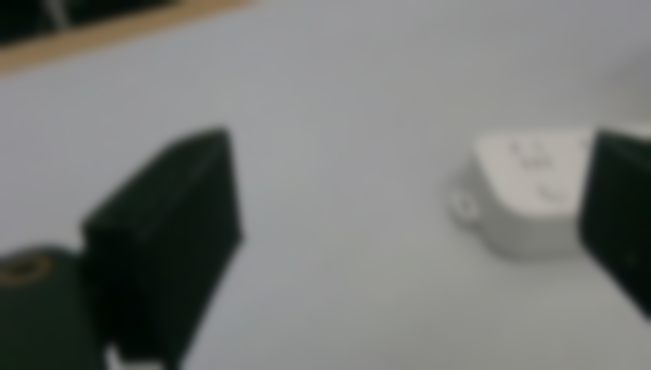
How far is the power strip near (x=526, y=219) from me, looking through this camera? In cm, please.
22.1 centimetres
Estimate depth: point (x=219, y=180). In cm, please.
9.7 centimetres
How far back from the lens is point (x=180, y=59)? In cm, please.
42.2 centimetres
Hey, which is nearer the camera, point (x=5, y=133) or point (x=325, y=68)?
point (x=5, y=133)
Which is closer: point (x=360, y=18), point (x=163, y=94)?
point (x=163, y=94)
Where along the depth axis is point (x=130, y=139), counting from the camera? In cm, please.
33.4 centimetres
